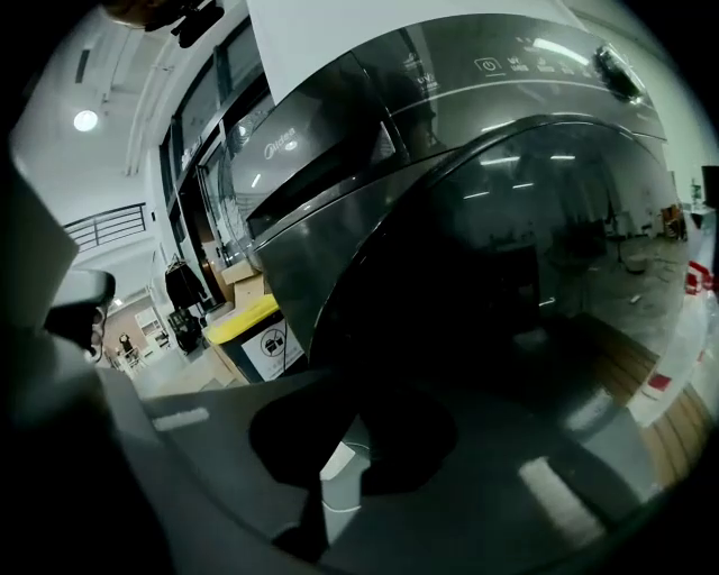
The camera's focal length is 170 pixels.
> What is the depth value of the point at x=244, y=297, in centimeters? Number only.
118.2
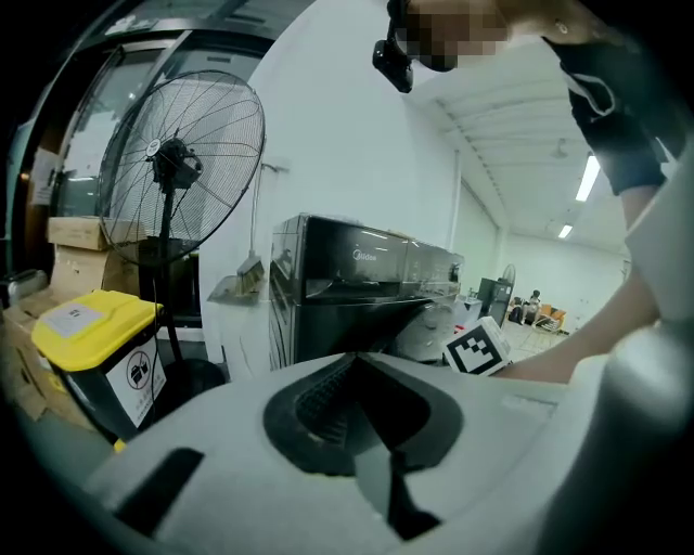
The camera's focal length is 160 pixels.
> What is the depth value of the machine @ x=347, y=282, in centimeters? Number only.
25.5
